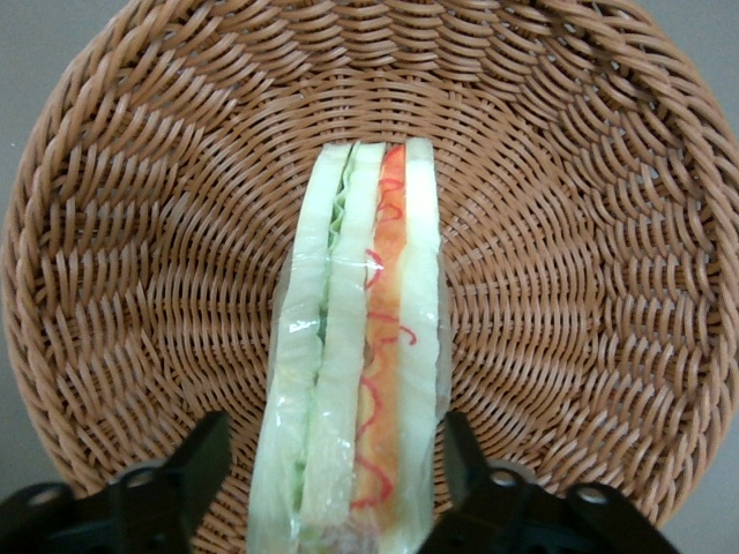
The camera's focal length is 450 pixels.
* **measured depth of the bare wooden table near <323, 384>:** No bare wooden table in this image.
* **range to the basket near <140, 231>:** 205 mm.
